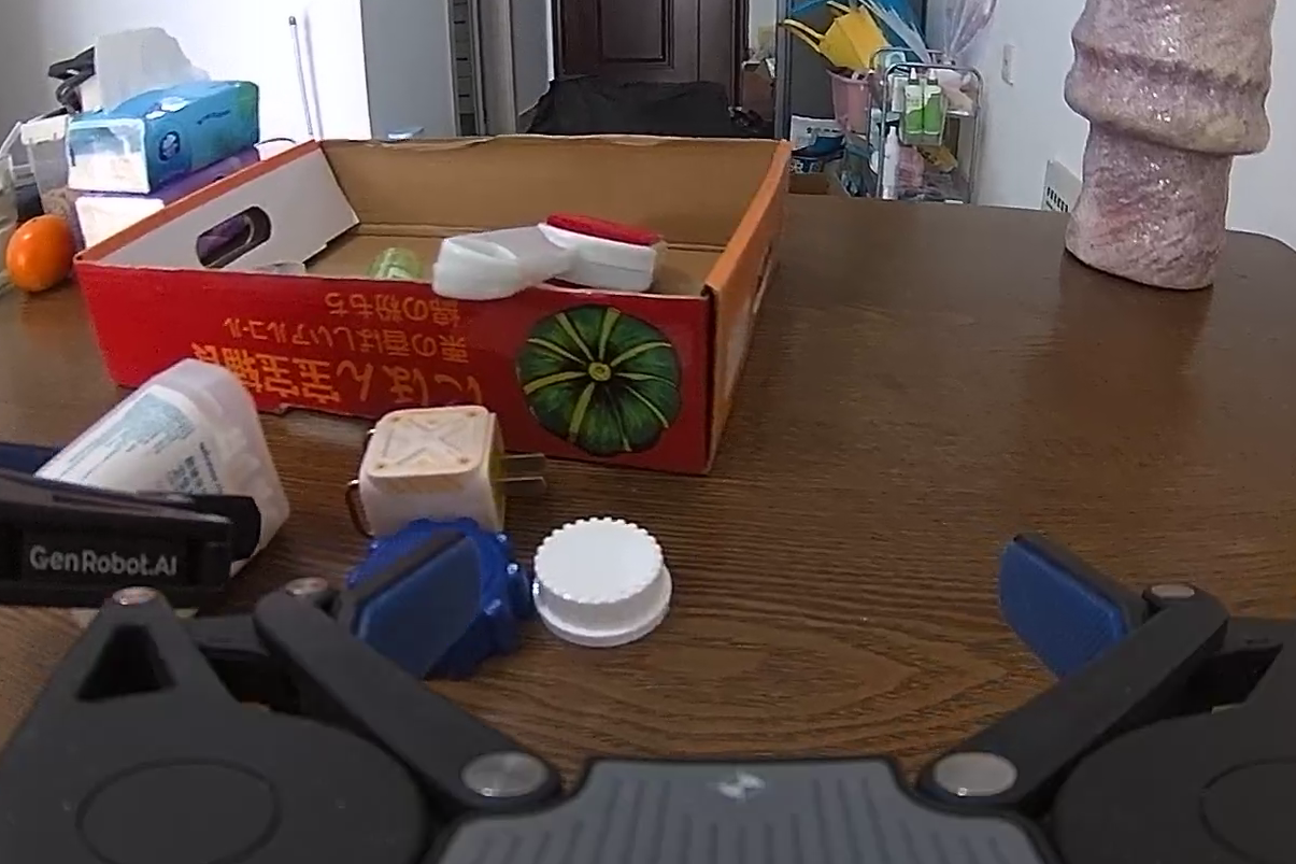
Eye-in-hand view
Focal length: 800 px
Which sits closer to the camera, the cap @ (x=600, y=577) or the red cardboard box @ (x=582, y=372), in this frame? The cap.
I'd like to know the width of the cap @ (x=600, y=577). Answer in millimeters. 38 mm.
